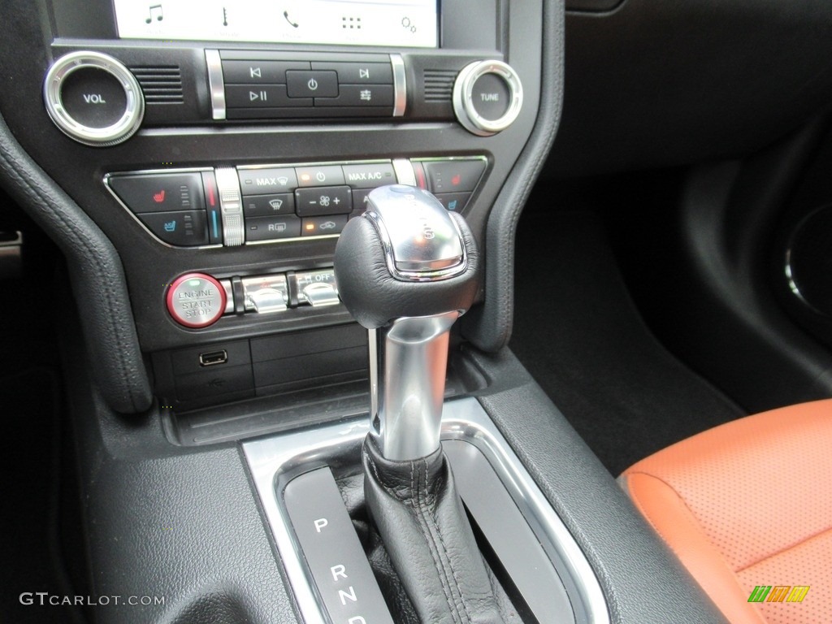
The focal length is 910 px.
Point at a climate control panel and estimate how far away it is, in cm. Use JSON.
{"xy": [277, 197], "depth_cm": 49.7}
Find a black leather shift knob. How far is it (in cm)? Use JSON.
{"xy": [381, 263], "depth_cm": 38.3}
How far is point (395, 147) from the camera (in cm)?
52.9
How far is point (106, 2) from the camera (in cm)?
45.8
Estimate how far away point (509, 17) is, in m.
0.545
